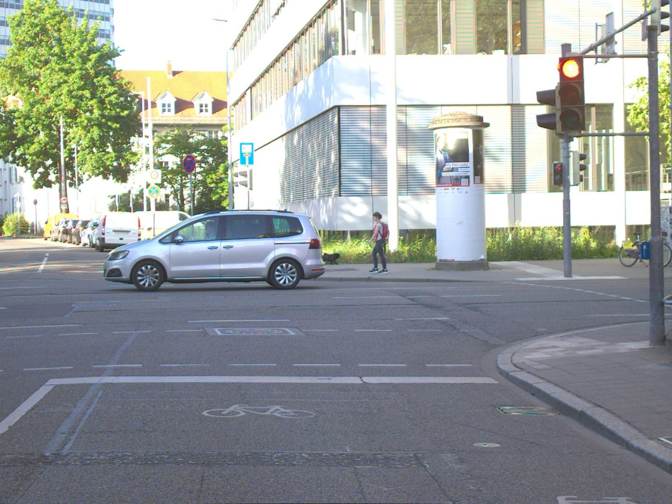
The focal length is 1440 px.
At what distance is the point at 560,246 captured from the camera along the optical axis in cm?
4283

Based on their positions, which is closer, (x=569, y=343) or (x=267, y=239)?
(x=569, y=343)

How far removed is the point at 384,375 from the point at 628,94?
125 feet

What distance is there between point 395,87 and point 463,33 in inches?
250

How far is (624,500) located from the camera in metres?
8.18

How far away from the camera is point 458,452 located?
9.84 meters

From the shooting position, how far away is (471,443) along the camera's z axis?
10246 mm

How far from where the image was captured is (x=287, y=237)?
101 ft

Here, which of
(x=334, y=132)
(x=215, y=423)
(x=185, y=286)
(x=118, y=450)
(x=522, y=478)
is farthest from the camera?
(x=334, y=132)

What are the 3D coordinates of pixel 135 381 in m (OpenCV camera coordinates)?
(-1.90, 1.22, 13.60)

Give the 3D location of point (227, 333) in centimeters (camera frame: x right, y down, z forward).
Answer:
(-141, 105, 1855)

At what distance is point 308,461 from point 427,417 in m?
2.34

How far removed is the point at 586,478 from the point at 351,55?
41188mm

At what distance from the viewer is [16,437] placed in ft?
33.5

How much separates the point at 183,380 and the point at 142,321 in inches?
292

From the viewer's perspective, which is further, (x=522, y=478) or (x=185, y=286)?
(x=185, y=286)

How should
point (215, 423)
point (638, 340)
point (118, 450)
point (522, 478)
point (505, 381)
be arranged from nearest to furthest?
1. point (522, 478)
2. point (118, 450)
3. point (215, 423)
4. point (505, 381)
5. point (638, 340)

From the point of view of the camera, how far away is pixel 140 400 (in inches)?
484

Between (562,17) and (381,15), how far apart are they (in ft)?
20.9

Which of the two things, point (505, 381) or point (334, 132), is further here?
point (334, 132)

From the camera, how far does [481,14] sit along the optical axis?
50.0m

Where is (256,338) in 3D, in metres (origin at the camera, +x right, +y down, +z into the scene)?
(-1.00, 1.08, 18.05)

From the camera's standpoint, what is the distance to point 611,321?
20.7 m
